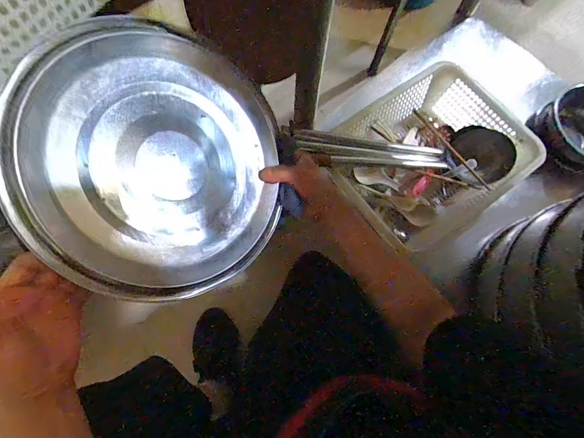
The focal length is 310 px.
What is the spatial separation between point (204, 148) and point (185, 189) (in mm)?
54

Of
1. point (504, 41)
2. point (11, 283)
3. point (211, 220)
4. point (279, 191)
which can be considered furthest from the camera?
point (504, 41)

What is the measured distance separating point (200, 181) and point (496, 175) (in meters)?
0.644

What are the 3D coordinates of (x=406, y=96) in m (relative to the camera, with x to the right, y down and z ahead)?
(0.246, -0.264, 0.671)

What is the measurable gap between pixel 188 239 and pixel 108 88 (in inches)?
6.78

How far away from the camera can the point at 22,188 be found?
258mm

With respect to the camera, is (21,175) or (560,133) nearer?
(21,175)

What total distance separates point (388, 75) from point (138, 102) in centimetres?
65.1

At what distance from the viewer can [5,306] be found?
0.250 metres

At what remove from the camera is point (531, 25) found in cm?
113.2

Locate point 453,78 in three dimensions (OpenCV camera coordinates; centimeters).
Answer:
(34.3, -30.1, 66.9)

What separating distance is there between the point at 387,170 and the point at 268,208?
38.7 centimetres

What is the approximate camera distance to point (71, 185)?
286mm

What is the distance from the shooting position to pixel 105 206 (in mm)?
304

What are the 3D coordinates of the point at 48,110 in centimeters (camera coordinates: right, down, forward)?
(-21.9, -9.7, 27.3)

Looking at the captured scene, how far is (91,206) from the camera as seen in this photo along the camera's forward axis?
296 mm

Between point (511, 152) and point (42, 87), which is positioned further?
point (511, 152)

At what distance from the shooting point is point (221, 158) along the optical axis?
37.3 centimetres

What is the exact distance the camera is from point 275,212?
40.5 centimetres

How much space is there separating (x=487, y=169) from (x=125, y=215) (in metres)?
0.722

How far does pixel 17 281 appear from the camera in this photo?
0.850 feet

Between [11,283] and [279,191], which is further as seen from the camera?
[279,191]

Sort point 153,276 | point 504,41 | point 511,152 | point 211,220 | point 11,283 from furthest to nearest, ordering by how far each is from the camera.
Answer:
1. point 504,41
2. point 511,152
3. point 211,220
4. point 153,276
5. point 11,283
